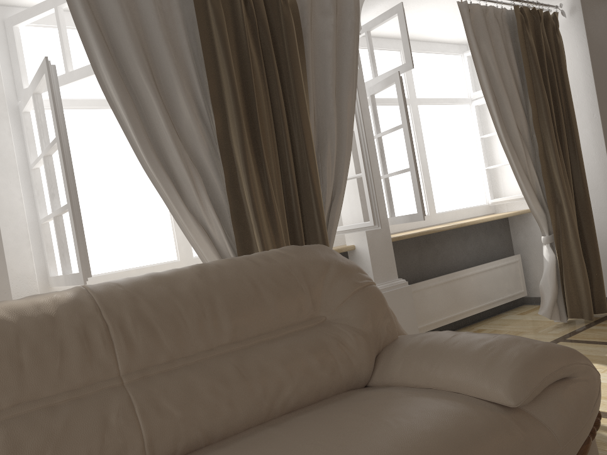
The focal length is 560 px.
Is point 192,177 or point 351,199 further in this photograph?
point 351,199

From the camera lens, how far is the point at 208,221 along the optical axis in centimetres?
238

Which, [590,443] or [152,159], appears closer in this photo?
[590,443]

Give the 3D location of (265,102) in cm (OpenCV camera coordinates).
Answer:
(-17, -57, 256)

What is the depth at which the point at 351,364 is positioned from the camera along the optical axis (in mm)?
1637

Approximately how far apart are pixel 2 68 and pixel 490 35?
2929mm

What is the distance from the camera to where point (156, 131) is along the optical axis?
2318 mm

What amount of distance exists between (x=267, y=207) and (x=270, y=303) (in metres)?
0.85

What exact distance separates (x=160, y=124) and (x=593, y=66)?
10.9 feet

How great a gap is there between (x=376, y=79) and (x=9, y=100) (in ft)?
7.11

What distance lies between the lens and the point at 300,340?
5.25ft

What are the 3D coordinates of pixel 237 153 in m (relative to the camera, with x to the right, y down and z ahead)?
(-0.28, -0.32, 2.36)

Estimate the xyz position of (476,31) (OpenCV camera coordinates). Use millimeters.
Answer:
(1124, -1273, 3622)

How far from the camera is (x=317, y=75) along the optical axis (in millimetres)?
2838

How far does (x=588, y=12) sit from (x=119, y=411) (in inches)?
168

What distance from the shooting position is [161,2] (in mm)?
2368

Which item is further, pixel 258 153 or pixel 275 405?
pixel 258 153

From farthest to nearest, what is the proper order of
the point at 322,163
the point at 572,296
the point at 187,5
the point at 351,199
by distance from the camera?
the point at 572,296, the point at 351,199, the point at 322,163, the point at 187,5

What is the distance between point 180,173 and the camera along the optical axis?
2329 millimetres

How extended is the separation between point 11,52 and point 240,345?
2.13m

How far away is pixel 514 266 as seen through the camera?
15.0 ft

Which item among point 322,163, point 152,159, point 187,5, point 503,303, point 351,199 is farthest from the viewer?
point 503,303

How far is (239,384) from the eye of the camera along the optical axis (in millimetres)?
1434
